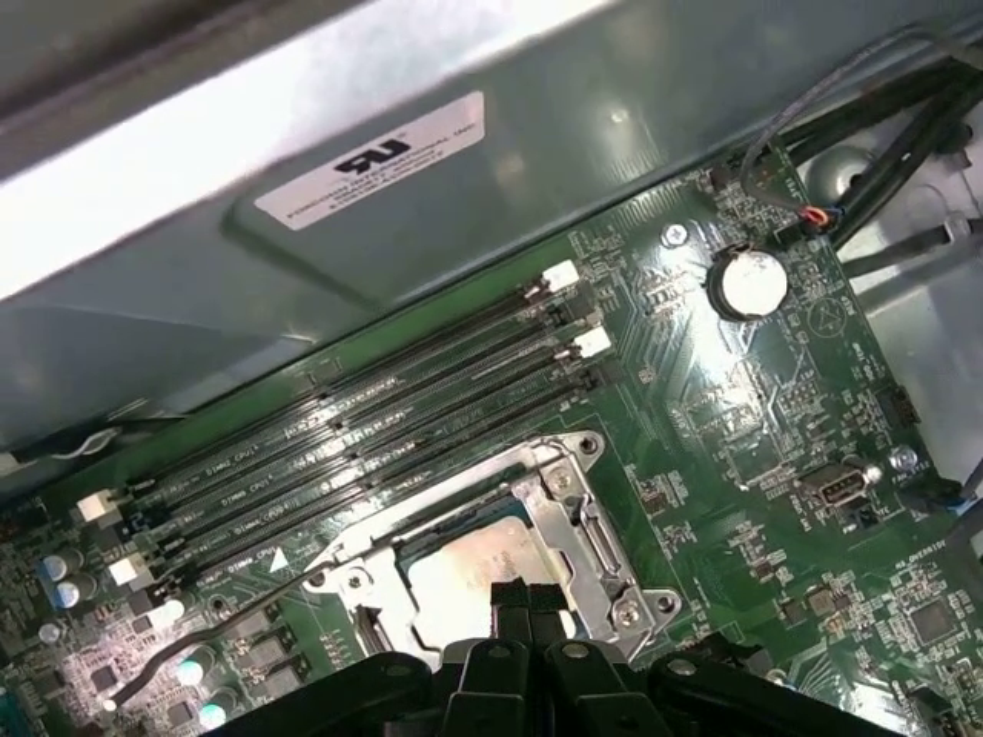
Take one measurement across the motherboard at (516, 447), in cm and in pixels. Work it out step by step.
Real span ≈ 25.2 cm
Endpoints: (130, 448), (923, 446)
Span in pixels = √((923 - 130)² + (448 - 446)²) = 793 px
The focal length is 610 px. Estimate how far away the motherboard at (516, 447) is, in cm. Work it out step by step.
Depth = focal length × real span / span in pixels = 610 × 25.2 / 793 = 19.4 cm
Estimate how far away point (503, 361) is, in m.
0.188
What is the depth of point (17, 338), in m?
0.082
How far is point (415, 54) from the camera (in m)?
0.061
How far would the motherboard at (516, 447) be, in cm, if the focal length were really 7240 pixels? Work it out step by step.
Depth = focal length × real span / span in pixels = 7240 × 25.2 / 793 = 230.1 cm
